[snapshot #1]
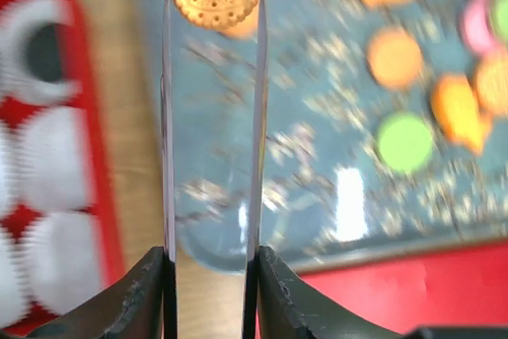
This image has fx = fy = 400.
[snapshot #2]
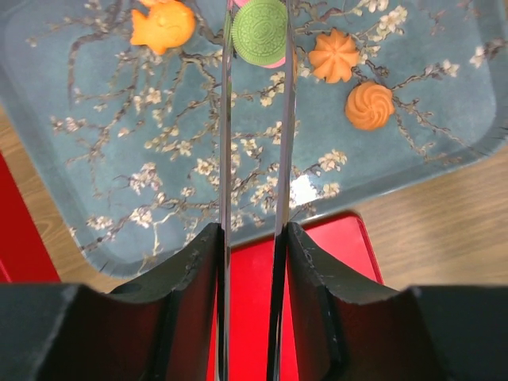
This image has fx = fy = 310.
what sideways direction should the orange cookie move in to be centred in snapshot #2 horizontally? Left.
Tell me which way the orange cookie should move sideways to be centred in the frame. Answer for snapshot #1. Left.
